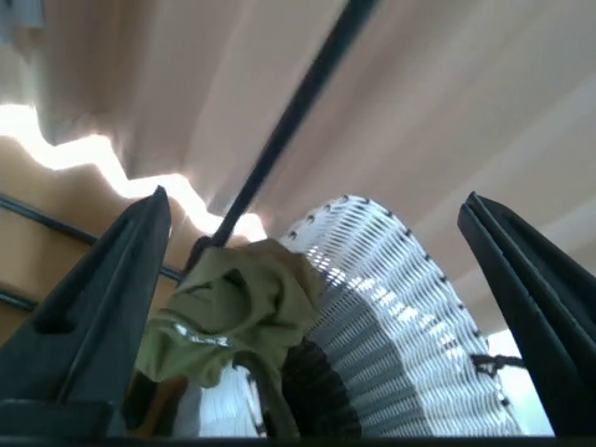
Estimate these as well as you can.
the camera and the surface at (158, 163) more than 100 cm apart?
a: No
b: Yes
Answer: a
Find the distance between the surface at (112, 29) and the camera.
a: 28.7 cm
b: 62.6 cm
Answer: b
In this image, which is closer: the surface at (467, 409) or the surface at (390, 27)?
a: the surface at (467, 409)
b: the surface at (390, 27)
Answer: a
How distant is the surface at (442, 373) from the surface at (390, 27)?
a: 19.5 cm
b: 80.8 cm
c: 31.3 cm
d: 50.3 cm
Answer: d
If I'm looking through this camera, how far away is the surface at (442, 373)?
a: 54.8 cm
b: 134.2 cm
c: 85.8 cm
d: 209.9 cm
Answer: a
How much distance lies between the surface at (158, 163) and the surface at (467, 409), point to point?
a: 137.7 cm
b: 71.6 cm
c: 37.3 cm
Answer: b
